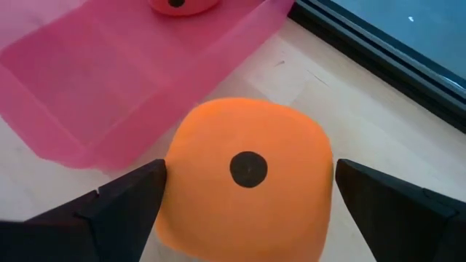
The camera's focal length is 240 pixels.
Give the two-axis move, ignoring depth, that centers the gripper on the orange die. Use mm.
=> Left by 3mm / down by 3mm
